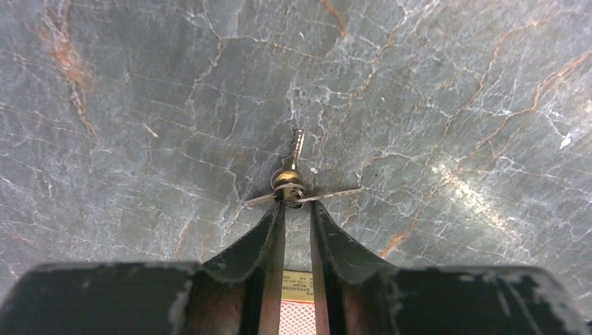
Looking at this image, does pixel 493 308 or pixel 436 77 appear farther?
pixel 436 77

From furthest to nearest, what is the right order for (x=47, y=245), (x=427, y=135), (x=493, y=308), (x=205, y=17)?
(x=47, y=245)
(x=427, y=135)
(x=205, y=17)
(x=493, y=308)

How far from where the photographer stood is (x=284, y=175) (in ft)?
0.448

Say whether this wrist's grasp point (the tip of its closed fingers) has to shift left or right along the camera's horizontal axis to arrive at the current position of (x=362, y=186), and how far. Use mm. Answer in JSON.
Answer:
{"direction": "right", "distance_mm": 31}

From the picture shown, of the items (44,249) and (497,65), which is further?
(44,249)

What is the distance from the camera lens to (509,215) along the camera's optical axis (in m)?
0.151

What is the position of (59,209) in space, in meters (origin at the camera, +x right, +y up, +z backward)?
(-0.125, -0.021, -0.155)

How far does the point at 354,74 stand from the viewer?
11.1 cm

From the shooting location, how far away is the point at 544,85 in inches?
4.41

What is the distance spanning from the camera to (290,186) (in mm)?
137

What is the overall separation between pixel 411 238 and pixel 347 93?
0.298 feet

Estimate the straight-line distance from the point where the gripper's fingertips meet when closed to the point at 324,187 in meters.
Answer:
0.017

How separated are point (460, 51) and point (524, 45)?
2.2 centimetres

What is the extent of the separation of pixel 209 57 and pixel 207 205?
0.243ft

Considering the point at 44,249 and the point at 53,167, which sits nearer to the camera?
the point at 53,167

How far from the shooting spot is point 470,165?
134 mm

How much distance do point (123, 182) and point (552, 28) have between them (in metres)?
0.184

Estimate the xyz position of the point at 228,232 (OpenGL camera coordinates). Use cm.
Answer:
(-3.9, -3.5, -16.3)

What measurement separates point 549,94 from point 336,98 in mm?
81

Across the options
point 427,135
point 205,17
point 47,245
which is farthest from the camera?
point 47,245

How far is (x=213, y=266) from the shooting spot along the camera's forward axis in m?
0.072

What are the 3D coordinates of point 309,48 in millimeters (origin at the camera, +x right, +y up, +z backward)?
(3, 42, -106)

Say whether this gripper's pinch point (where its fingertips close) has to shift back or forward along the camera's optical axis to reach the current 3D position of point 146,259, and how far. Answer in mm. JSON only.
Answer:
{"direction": "forward", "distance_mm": 30}

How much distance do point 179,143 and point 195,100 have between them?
23 millimetres

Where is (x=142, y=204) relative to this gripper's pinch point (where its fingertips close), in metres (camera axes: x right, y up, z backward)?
(-0.078, 0.001, -0.003)

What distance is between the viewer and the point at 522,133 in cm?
12.4

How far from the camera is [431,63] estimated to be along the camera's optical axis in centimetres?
10.8
